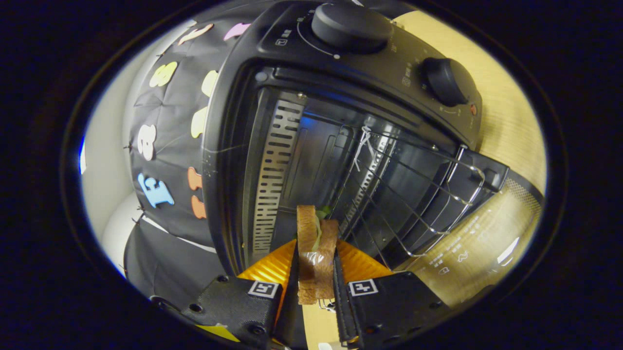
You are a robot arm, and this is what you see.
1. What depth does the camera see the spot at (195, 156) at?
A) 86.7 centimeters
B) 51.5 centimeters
B
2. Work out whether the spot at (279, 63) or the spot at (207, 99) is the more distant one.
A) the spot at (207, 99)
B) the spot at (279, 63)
A
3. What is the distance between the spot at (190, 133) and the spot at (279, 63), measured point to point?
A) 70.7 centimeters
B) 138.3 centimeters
A
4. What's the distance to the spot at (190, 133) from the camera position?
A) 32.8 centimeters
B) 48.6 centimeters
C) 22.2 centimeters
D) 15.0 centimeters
B
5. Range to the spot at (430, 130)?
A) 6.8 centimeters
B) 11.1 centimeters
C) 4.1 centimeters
A
